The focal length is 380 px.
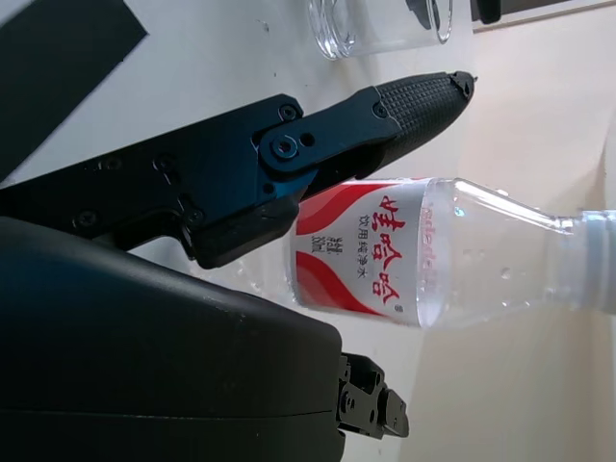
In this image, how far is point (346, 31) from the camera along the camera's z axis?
0.260 m
